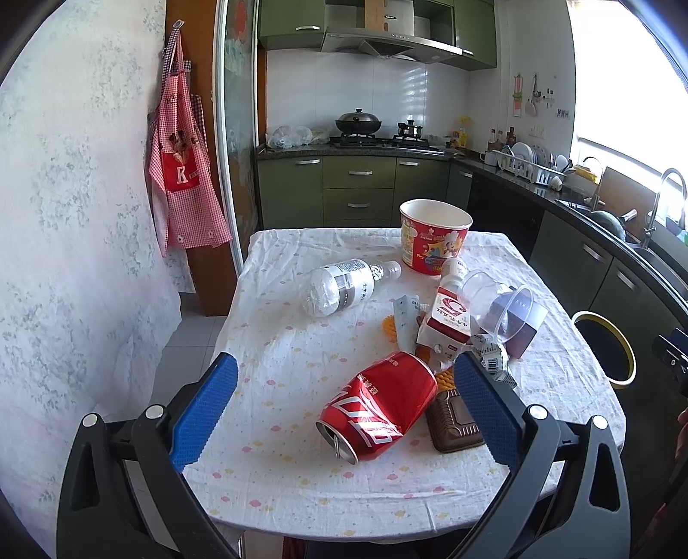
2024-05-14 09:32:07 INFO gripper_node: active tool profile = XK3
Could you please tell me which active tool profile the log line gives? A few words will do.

Tool profile XK3

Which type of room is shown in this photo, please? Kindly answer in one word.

Kitchen

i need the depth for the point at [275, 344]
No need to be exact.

Estimated at 0.33 meters.

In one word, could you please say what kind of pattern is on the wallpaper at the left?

Floral

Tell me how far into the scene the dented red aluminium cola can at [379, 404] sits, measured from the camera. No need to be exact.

Approximately 0.22 meters.

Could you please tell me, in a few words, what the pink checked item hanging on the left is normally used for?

Protecting clothes while cooking

